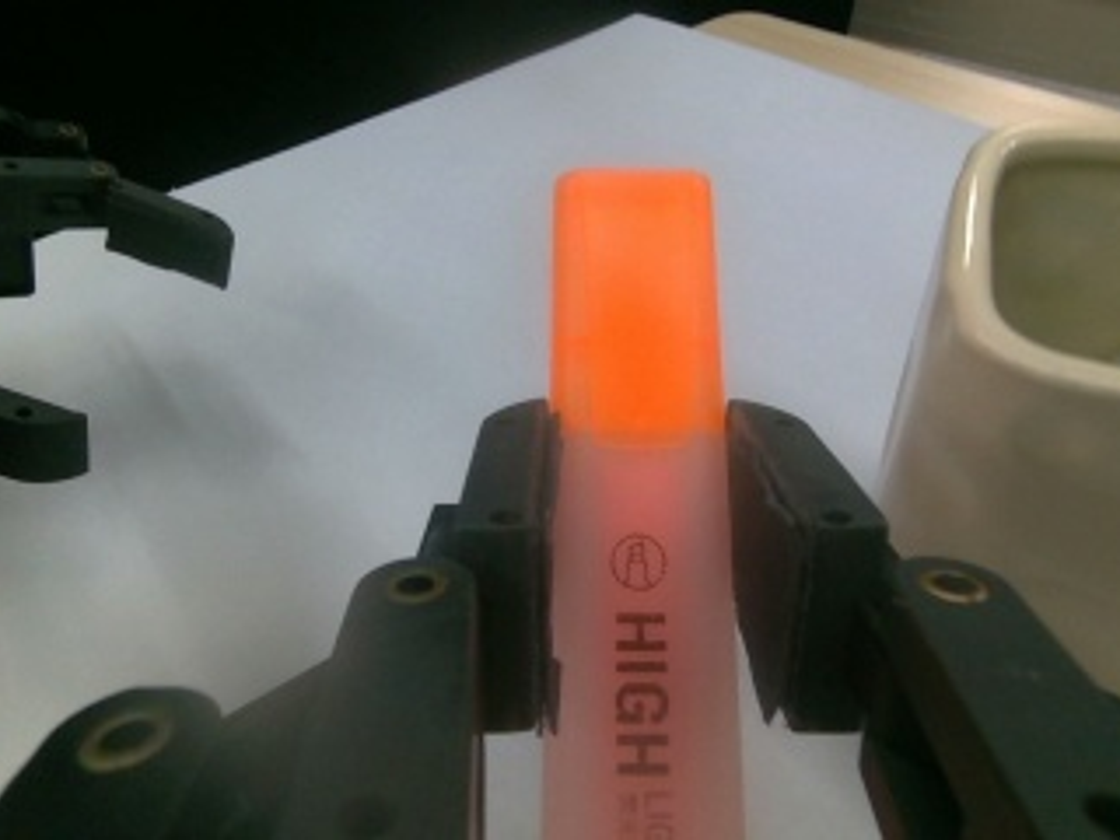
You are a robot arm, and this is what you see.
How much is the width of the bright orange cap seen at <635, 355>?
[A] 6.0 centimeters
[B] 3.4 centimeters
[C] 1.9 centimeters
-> [C]
